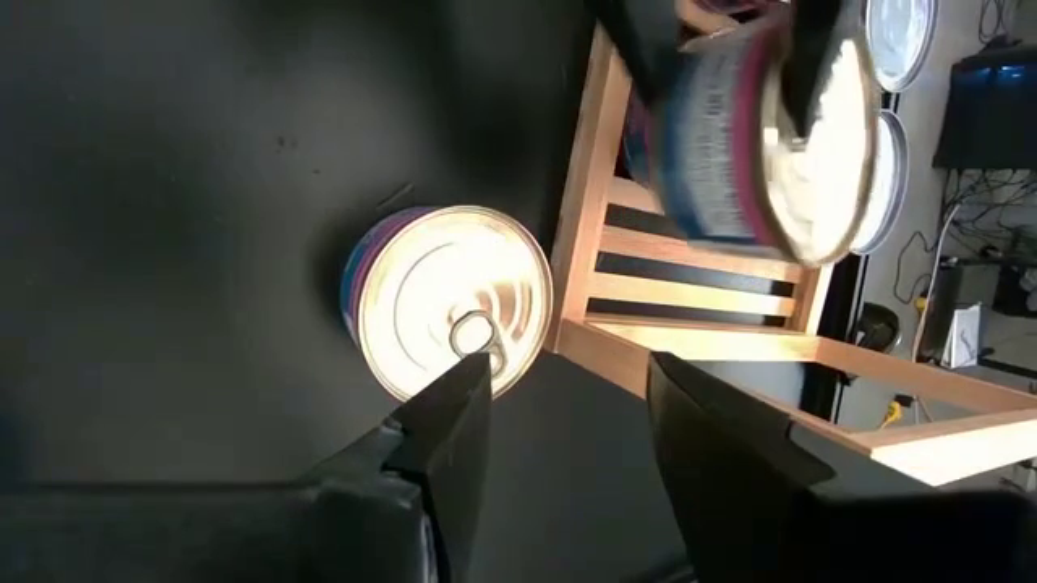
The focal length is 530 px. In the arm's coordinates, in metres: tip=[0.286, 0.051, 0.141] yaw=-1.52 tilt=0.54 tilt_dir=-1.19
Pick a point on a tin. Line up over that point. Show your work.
Tin: at (444, 292)
Going straight down, the gripper lands at: (401, 289)
Gap right in the picture ≈ 0.017 m
Gap up in the picture ≈ -0.003 m
Picture right, in the arm's axes = (cos(yaw), sin(yaw)) = (cos(-1.52), sin(-1.52)) = (0.051, -0.999)
Picture up, in the arm's axes = (-sin(yaw), cos(yaw)) = (0.999, 0.051)
Move = gap right × picture right + gap up × picture up = 0.017 × (0.051, -0.999) + (-0.003) × (0.999, 0.051) = (-0.002, -0.017) m
Goal = tip + move = (0.286, 0.051) + (-0.002, -0.017) = (0.284, 0.034) m
Length of the move = √((-0.002)² + (-0.017)²) = 0.017 m
Lined up to begin with (within 0.02 m)? 0.017 < 0.02, so yes
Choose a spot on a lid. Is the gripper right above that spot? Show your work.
Lid: at (891, 148)
Going straight down, the gripper lands at: (401, 289)
Gap right in the picture ≈ 0.306 m
Gap up in the picture ≈ 0.065 m
Picture right, in the arm's axes = (cos(yaw), sin(yaw)) = (cos(-1.52), sin(-1.52)) = (0.051, -0.999)
Picture up, in the arm's axes = (-sin(yaw), cos(yaw)) = (0.999, 0.051)
Move = gap right × picture right + gap up × picture up = 0.306 × (0.051, -0.999) + 0.065 × (0.999, 0.051) = (0.081, -0.302) m
Goal = tip + move = (0.286, 0.051) + (0.081, -0.302) = (0.367, -0.251) m
Length of the move = √(0.081² + (-0.302)²) = 0.313 m
Lined up (within 0.02 m)? 0.313 ≥ 0.02, so no
